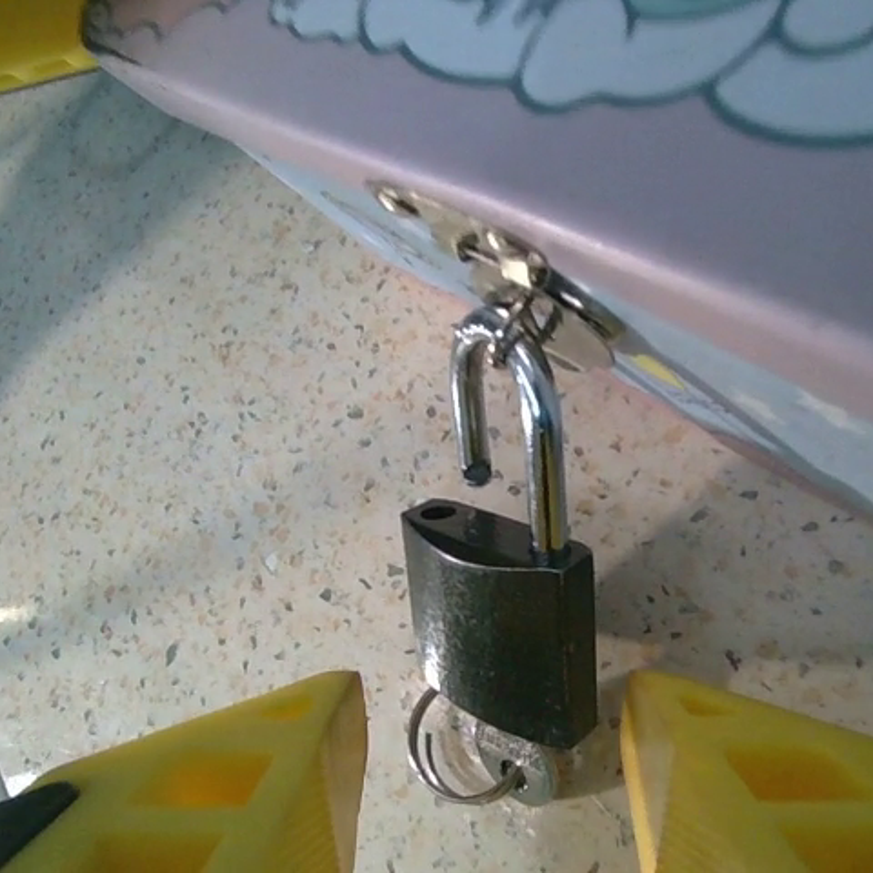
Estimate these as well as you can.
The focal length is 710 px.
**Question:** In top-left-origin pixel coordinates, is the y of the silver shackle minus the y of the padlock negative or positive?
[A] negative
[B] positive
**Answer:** [A] negative

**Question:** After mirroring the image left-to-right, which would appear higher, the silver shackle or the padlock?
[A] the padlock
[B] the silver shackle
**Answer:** [B] the silver shackle

